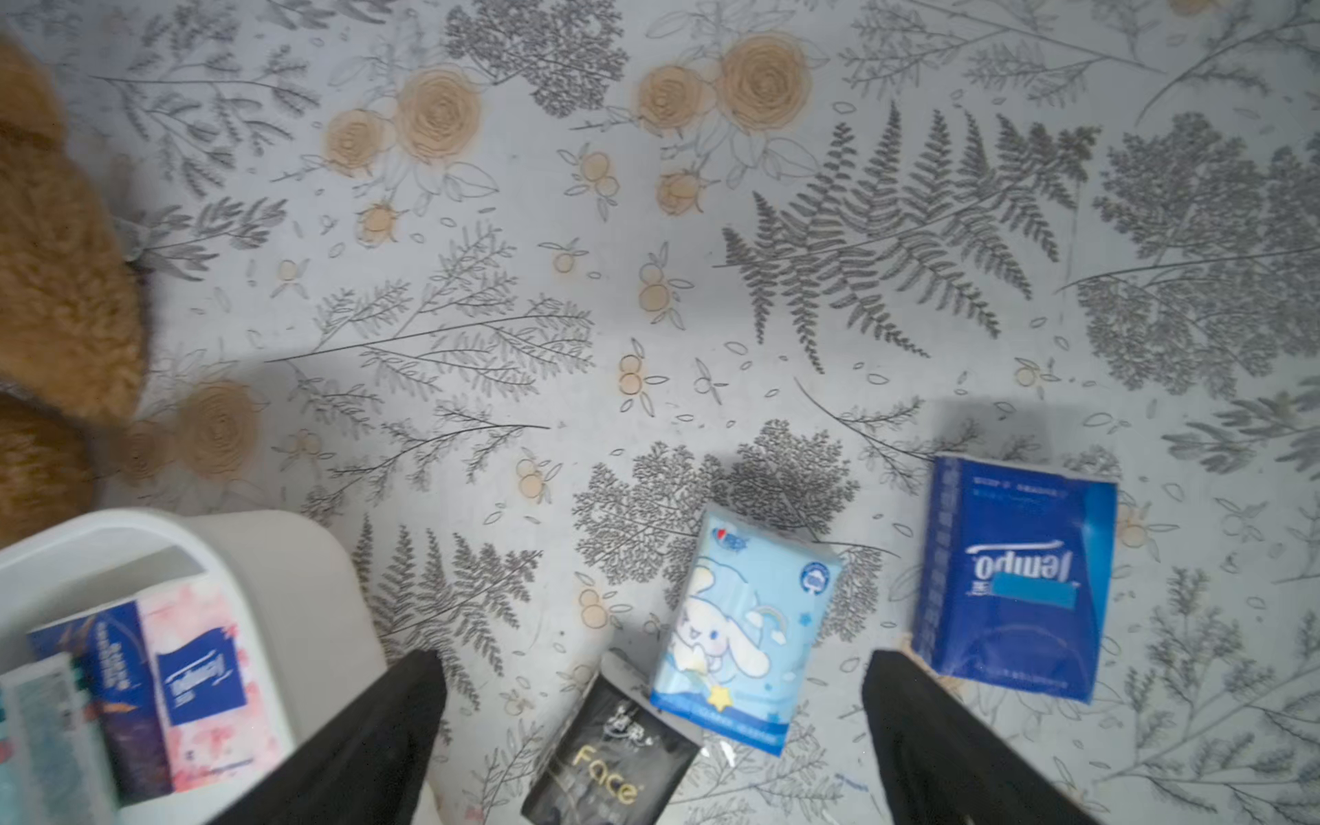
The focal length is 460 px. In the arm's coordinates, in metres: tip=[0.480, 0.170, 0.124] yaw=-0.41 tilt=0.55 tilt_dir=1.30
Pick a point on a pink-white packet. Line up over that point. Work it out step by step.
Pink-white packet: pixel (222, 743)
Where the gripper would land: (677, 560)
Offset right in the picture ≈ -0.172 m
Offset up in the picture ≈ -0.062 m
Picture right, in the arm's axes = (cos(yaw), sin(yaw)) = (cos(-0.41), sin(-0.41)) = (0.917, -0.399)
Picture up, in the arm's axes = (-sin(yaw), cos(yaw)) = (0.399, 0.917)
Move = offset right × picture right + offset up × picture up = -0.172 × (0.917, -0.399) + (-0.062) × (0.399, 0.917) = (-0.182, 0.012) m
New position = tip + move = (0.480, 0.170) + (-0.182, 0.012) = (0.298, 0.182) m
Length of the move = √((-0.182)² + 0.012²) = 0.182 m
Already lined up (within 0.02 m)? 0.182 ≥ 0.02, so no
